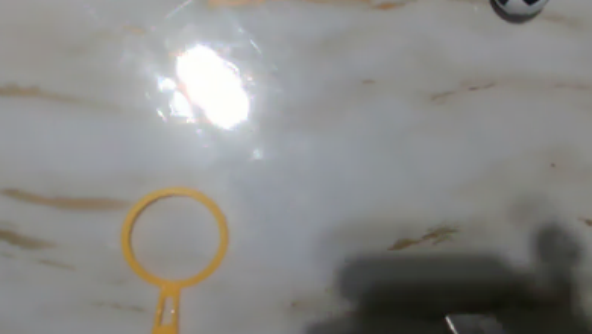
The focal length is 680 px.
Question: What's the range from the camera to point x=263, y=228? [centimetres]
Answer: 41.4 centimetres.

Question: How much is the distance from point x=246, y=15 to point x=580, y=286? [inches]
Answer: 10.5 inches.

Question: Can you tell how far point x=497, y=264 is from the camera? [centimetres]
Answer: 41.9 centimetres.

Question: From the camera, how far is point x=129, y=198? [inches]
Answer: 16.2 inches.

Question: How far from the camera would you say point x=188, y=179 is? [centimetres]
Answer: 41.3 centimetres.

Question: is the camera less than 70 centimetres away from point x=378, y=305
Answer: Yes.

